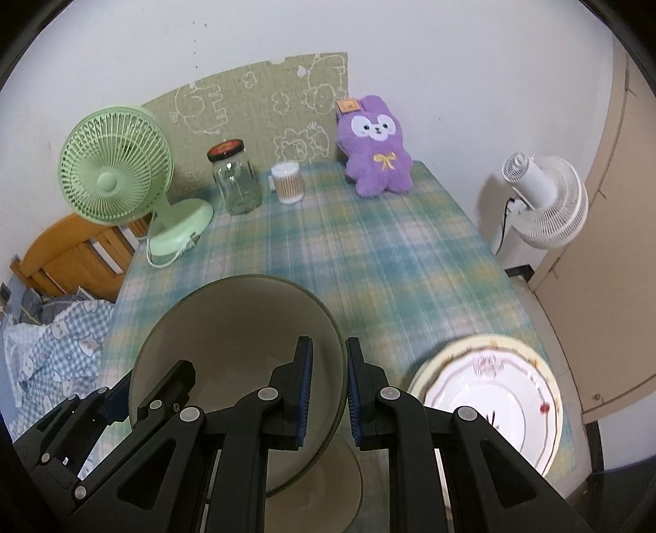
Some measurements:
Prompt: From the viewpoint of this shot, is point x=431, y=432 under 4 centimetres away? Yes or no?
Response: No.

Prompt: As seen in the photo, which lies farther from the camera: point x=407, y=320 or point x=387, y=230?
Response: Point x=387, y=230.

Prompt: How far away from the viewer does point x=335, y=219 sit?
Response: 43.7 centimetres.

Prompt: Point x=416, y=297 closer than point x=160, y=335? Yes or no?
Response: No.

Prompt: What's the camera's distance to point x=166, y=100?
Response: 34.9 centimetres.

